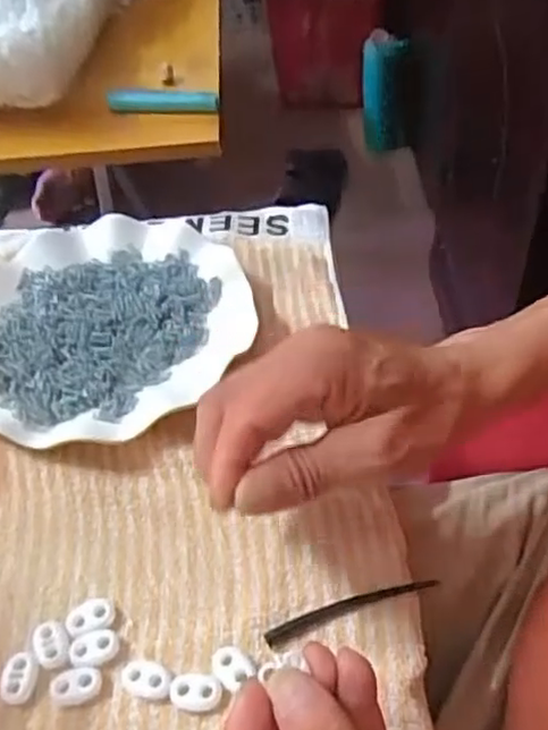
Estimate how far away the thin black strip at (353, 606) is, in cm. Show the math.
Edge pixels: (268, 647), (433, 579)
Physical size ≈ 8.4 cm
Apparent size = sqrt((433 - 268)^2 + (647 - 579)^2) = 178 px
Focal length ≈ 720 px
Depth = focal length * physical size / apparent size = 720 * 8.4 / 178 = 34.0 cm
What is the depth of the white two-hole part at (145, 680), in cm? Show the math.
Edge pixels: (120, 679), (171, 679)
Physical size ≈ 2.3 cm
Apparent size = 171 - 120 = 51 px
Depth = focal length * physical size / apparent size = 720 * 2.3 / 51 = 32.5 cm
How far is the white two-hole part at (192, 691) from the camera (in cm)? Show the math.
Edge pixels: (168, 692), (223, 692)
Physical size ≈ 2.4 cm
Apparent size = 223 - 168 = 55 px
Depth = focal length * physical size / apparent size = 720 * 2.4 / 55 = 31.4 cm
